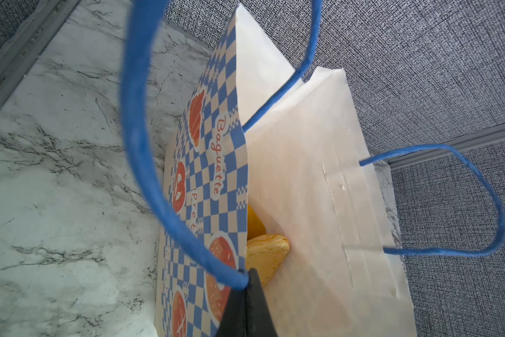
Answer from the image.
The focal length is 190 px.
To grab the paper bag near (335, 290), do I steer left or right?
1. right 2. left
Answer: 1. right
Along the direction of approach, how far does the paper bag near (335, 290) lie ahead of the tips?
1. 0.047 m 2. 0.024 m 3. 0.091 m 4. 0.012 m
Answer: 1. 0.047 m
